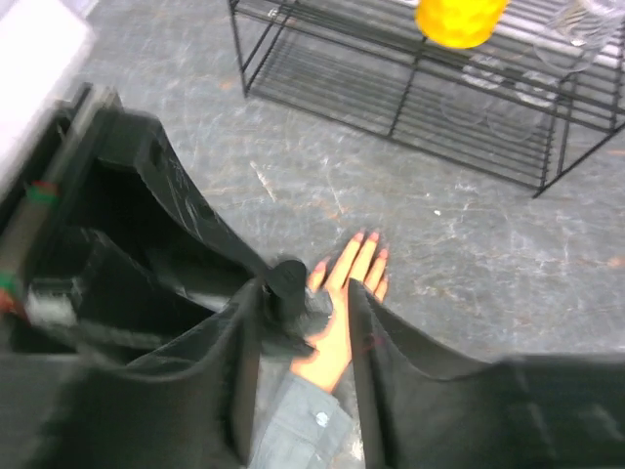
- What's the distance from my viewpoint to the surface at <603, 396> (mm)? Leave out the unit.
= 33
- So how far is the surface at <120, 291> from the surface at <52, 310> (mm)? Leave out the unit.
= 18
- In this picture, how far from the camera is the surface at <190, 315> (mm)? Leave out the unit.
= 130
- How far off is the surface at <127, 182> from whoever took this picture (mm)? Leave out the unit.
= 111
